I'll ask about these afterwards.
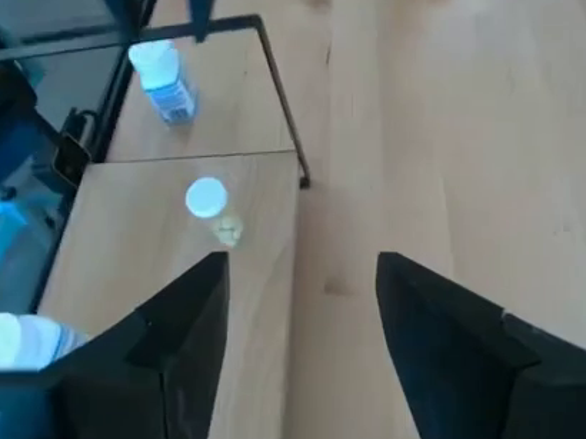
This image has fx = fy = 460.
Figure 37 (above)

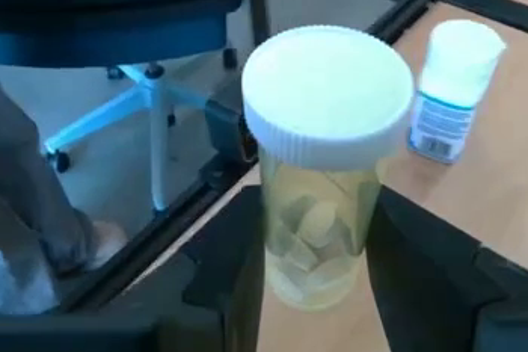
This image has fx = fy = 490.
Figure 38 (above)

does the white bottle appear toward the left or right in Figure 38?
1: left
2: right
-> 2
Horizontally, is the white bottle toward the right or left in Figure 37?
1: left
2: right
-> 1
